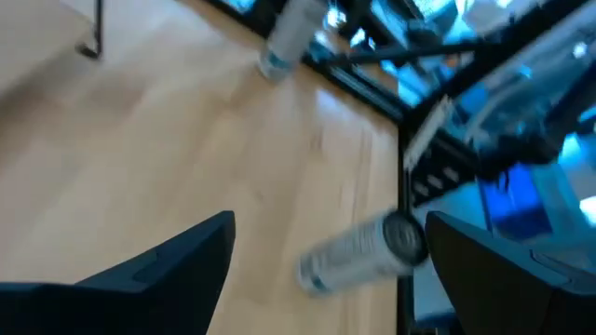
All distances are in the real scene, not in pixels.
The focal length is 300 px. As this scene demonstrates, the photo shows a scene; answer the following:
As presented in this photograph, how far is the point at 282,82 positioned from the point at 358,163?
7.62 inches

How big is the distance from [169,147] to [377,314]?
13.43 inches

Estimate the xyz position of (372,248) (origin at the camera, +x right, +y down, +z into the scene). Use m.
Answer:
(0.062, 0.068, 0.260)

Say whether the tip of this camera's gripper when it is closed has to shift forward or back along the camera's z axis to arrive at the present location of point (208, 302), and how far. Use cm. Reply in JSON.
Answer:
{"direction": "back", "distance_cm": 2.5}

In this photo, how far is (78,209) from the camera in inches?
11.13

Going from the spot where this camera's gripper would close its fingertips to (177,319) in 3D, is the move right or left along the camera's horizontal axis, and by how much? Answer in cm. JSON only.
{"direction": "left", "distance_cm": 3.8}

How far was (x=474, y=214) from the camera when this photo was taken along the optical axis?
228.5cm

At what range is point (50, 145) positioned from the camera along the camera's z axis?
0.973ft

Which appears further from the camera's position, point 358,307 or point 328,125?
point 328,125

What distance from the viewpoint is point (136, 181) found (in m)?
0.32

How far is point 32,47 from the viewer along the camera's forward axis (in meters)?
0.29

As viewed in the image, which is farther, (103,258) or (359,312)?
(359,312)

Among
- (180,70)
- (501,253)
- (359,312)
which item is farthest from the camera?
(180,70)

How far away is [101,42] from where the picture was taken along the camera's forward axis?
35.9cm

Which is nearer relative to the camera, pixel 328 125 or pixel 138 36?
pixel 138 36

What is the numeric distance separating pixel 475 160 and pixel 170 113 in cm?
67.0

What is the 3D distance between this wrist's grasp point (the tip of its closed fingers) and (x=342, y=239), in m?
0.20

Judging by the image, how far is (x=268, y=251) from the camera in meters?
0.36

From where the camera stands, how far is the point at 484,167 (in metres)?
0.71

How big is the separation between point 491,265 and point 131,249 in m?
0.31

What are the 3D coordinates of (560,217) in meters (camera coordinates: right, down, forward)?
(1.735, 0.311, 1.993)

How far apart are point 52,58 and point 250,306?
322 mm

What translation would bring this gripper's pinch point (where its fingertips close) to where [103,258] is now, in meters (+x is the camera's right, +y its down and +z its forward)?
(-0.192, 0.062, 0.166)

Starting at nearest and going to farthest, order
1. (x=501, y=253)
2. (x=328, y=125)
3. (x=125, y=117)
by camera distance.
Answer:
(x=501, y=253) → (x=125, y=117) → (x=328, y=125)

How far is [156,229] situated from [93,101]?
166mm

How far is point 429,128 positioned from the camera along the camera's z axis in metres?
0.59

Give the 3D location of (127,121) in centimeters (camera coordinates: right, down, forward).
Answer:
(-20.2, -5.8, 34.9)
